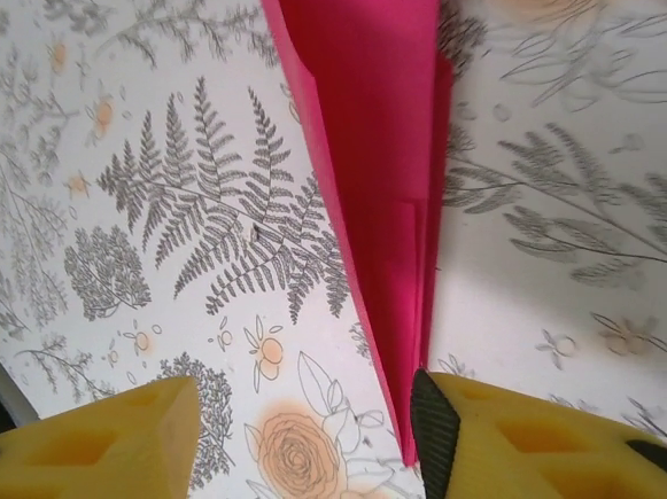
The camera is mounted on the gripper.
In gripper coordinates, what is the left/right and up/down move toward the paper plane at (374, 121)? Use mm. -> right 24 / up 39
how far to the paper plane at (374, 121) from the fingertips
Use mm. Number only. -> 94
